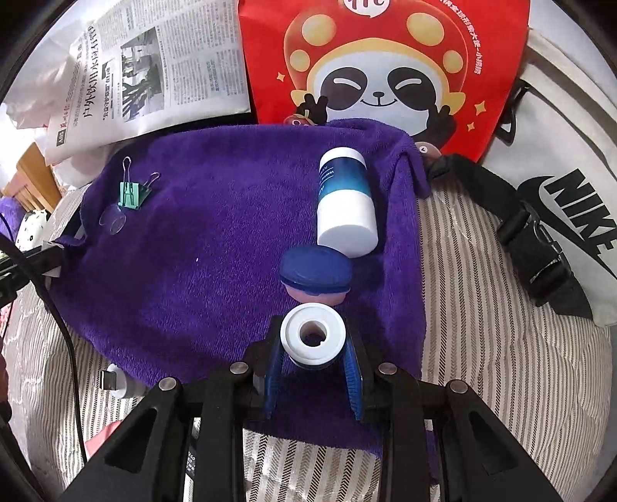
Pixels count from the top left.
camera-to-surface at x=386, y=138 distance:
162 mm
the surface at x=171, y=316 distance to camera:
136 mm
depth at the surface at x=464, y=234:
167 mm
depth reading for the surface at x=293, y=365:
120 mm
